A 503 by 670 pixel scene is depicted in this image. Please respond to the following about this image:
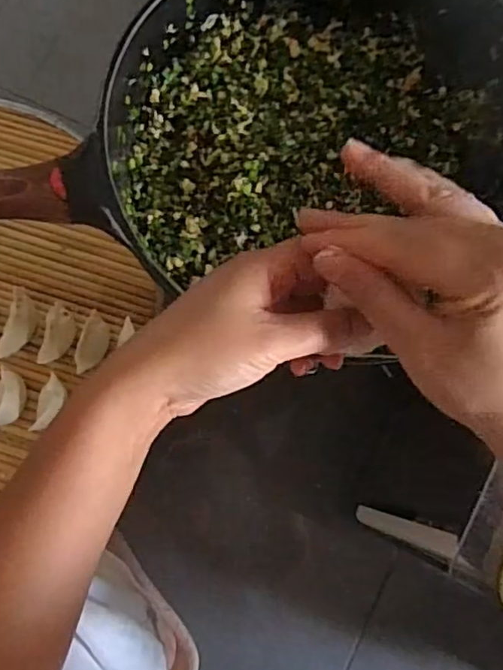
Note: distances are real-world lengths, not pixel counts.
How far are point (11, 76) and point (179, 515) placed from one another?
57.4 cm

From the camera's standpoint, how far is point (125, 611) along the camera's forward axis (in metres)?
0.469

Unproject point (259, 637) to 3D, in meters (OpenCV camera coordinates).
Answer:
(0.004, 0.329, 0.619)

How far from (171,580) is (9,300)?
0.350m

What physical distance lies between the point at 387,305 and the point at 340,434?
450 mm

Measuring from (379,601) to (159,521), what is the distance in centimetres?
24.7

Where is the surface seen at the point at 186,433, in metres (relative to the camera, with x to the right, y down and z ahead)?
(-0.080, 0.117, 0.667)

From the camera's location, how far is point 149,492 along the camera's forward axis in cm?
64.2

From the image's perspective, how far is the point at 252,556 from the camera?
64.7 cm

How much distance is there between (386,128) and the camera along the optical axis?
48.4cm

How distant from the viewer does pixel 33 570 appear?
9.15 inches

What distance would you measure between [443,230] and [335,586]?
51.2cm

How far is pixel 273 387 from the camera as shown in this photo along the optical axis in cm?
68.5

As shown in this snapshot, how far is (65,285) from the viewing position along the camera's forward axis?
562mm

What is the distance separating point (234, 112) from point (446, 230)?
0.238 meters

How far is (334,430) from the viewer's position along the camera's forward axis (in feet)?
2.232

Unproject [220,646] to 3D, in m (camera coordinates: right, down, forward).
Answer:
(-0.037, 0.335, 0.605)

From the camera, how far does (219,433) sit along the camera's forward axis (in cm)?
66.9
